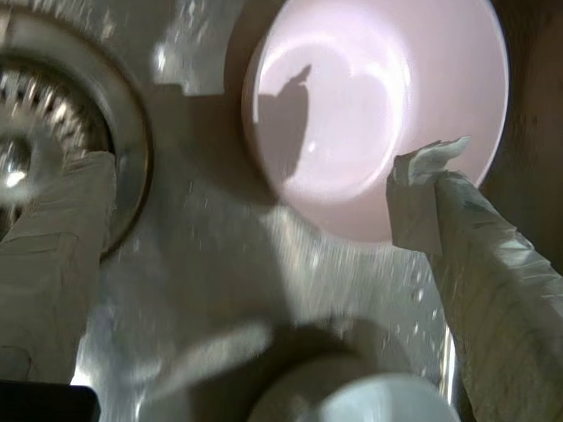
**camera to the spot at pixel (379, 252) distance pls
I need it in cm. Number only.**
27.2

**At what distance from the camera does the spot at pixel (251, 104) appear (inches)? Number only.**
8.1

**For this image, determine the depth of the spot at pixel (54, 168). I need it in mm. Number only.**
190

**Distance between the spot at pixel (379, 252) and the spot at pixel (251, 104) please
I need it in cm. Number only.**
12.0

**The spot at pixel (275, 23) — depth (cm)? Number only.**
20.7

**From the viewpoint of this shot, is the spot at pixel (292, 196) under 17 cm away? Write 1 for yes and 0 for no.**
0

